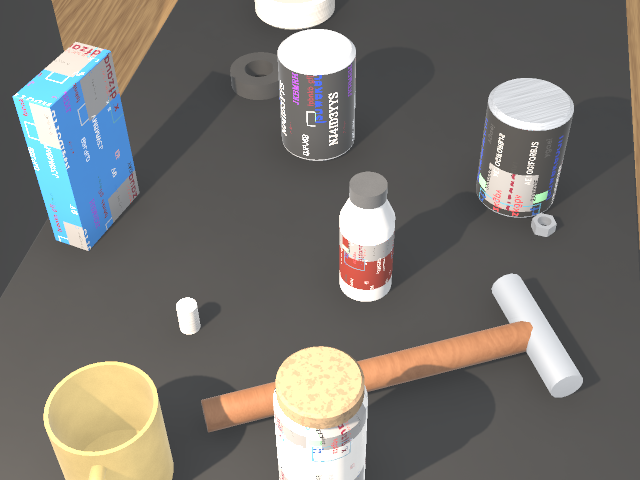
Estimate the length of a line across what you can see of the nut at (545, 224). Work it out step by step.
True span ≈ 2.2 cm
Edges: (531, 222), (555, 227)
Span in pixels = √((555 − 531)² + (227 − 222)²) = 25 px
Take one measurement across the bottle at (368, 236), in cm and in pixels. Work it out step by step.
True span ≈ 4.3 cm
Edges: (340, 236), (393, 237)
Span in pixels = √((393 − 340)² + (237 − 236)²) = 53 px
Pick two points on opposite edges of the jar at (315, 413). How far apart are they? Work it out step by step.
True span ≈ 5.8 cm
Edges: (274, 413), (366, 413)
Span in pixels = 366 − 274 = 92 px
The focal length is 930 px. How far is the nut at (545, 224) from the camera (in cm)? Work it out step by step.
Depth = focal length × true span ÷ span in pixels = 930 × 2.2 ÷ 25 = 81.8 cm
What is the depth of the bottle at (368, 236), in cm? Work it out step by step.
Depth = focal length × true span ÷ span in pixels = 930 × 4.3 ÷ 53 = 75.5 cm
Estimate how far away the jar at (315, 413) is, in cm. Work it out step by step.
Depth = focal length × true span ÷ span in pixels = 930 × 5.8 ÷ 92 = 58.6 cm
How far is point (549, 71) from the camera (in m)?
1.026
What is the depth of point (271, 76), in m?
0.993
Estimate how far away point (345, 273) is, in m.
0.777
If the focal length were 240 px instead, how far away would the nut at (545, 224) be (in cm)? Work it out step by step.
Depth = focal length × true span ÷ span in pixels = 240 × 2.2 ÷ 25 = 21.1 cm
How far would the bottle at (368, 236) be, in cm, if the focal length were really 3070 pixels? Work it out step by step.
Depth = focal length × true span ÷ span in pixels = 3070 × 4.3 ÷ 53 = 249.1 cm
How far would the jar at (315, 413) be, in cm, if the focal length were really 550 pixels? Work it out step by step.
Depth = focal length × true span ÷ span in pixels = 550 × 5.8 ÷ 92 = 34.7 cm
